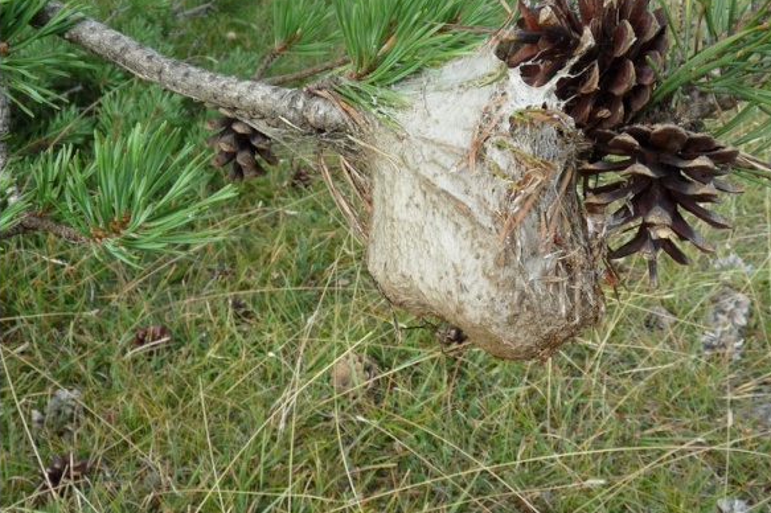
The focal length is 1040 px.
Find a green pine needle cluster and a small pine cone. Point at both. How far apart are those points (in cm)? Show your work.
Green pine needle cluster: pixel (131, 193), depth ≈ 41.7 cm
Small pine cone: pixel (659, 187), depth ≈ 38.5 cm
Difference in the image plane ≈ 20.8 cm
Depth difference = 41.7 - 38.5 = 3.2 cm
Distance = √(difference in the image plane² + depth difference²) = √(20.8² + 3.2²) = 21.0 cm
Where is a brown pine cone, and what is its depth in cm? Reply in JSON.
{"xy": [594, 48], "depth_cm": 37.2}
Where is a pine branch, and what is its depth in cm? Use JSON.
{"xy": [208, 82], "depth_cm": 43.4}
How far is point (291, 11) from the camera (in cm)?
54.1
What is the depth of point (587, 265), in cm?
43.4
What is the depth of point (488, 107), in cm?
40.3
